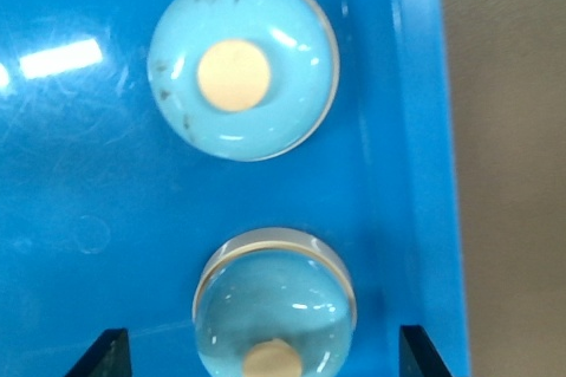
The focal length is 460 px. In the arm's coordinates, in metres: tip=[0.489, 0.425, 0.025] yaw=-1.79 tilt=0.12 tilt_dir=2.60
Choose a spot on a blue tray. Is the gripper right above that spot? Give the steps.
Blue tray: at (70, 220)
Where the gripper would land: (264, 334)
Gap right in the image ≈ -0.078 m
Gap up in the image ≈ 0.035 m
Image right, in the arm's axes = (cos(yaw), sin(yaw)) = (cos(-1.79), sin(-1.79)) = (-0.217, -0.976)
Image up, in the arm's axes = (-sin(yaw), cos(yaw)) = (0.976, -0.217)
Move = gap right × image right + gap up × image up = -0.078 × (-0.217, -0.976) + 0.035 × (0.976, -0.217) = (0.051, 0.069) m
Goal = tip + move = (0.489, 0.425) + (0.051, 0.069) = (0.540, 0.494) m
Distance to move = √(0.051² + 0.069²) = 0.086 m
Lined up (within 0.02 m)? 0.086 ≥ 0.02, so no
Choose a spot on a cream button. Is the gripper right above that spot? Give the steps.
Cream button: at (233, 69)
Where the gripper would land: (264, 334)
Gap right in the image ≈ -0.004 m
Gap up in the image ≈ 0.093 m
Image right, in the arm's axes = (cos(yaw), sin(yaw)) = (cos(-1.79), sin(-1.79)) = (-0.217, -0.976)
Image up, in the arm's axes = (-sin(yaw), cos(yaw)) = (0.976, -0.217)
Move = gap right × image right + gap up × image up = -0.004 × (-0.217, -0.976) + 0.093 × (0.976, -0.217) = (0.092, -0.016) m
Goal = tip + move = (0.489, 0.425) + (0.092, -0.016) = (0.581, 0.409) m
Distance to move = √(0.092² + (-0.016)²) = 0.093 m
Lined up (within 0.02 m)? 0.093 ≥ 0.02, so no
